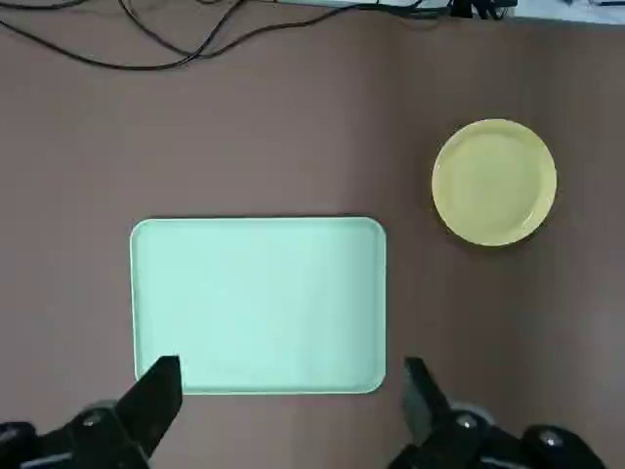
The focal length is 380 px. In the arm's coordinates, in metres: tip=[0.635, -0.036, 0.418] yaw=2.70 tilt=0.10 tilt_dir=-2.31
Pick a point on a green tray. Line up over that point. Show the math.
Green tray: at (268, 305)
Going straight down, the gripper lands at: (305, 264)
Error right in the picture ~ -0.057 m
Error up in the picture ~ -0.061 m
Picture right, in the arm's axes = (cos(yaw), sin(yaw)) = (cos(2.70), sin(2.70)) = (-0.904, 0.427)
Picture up, in the arm's axes = (-sin(yaw), cos(yaw)) = (-0.427, -0.904)
Move = error right * picture right + error up * picture up = -0.057 * (-0.904, 0.427) + (-0.061) * (-0.427, -0.904) = (0.078, 0.031) m
New position = tip + move = (0.635, -0.036) + (0.078, 0.031) = (0.713, -0.005) m
Length of the move = sqrt(0.078**2 + 0.031**2) = 0.084 m
Already lined up (within 0.02 m)? 0.084 >= 0.02, so no
